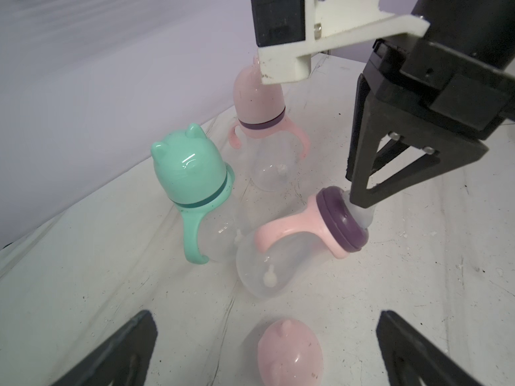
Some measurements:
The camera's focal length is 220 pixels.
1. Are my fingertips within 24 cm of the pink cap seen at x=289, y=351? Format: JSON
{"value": true}
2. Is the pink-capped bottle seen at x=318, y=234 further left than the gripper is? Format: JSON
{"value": false}
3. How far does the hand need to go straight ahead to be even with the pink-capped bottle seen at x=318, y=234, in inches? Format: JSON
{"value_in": 4.1}
